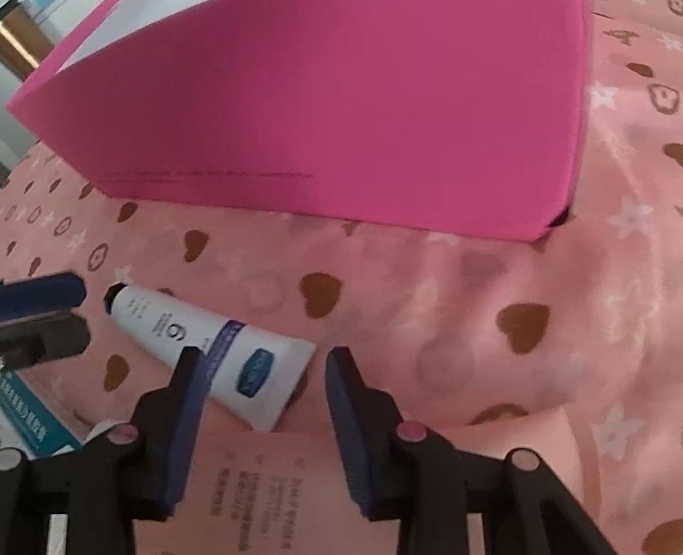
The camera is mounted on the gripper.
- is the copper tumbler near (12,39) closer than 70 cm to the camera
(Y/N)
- Y.
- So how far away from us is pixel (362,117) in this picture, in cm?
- 10.9 cm.
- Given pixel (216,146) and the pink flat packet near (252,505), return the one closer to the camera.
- The pink flat packet near (252,505).
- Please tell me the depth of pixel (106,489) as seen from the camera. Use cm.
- 5.6 cm.
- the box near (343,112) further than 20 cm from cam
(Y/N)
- N.
